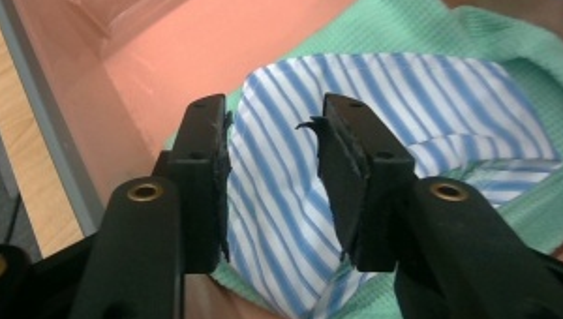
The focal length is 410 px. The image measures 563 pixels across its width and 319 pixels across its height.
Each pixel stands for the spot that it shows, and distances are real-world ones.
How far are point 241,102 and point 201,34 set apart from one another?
0.080 meters

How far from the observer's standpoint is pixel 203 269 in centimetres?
8.6

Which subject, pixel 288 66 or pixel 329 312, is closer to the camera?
pixel 329 312

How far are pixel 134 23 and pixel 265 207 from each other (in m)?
0.159

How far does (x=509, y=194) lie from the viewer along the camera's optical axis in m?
0.166

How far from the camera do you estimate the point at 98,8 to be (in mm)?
232

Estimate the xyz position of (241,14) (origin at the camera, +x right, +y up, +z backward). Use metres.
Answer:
(-0.024, 0.087, -0.236)

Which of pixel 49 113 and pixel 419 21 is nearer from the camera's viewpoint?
pixel 49 113

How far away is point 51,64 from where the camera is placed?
16.1 centimetres

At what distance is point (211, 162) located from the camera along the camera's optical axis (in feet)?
0.267

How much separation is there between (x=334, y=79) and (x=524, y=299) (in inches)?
5.35

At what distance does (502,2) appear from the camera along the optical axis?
18.7 centimetres

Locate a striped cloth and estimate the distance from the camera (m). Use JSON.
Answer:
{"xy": [411, 107], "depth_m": 0.175}

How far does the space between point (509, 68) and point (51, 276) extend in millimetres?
187

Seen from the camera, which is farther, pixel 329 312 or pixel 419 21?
pixel 419 21

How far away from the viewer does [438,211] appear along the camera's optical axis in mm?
73

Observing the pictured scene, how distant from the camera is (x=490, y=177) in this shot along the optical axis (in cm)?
16.8

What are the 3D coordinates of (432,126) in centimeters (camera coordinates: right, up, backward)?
(6.1, 1.4, -17.2)
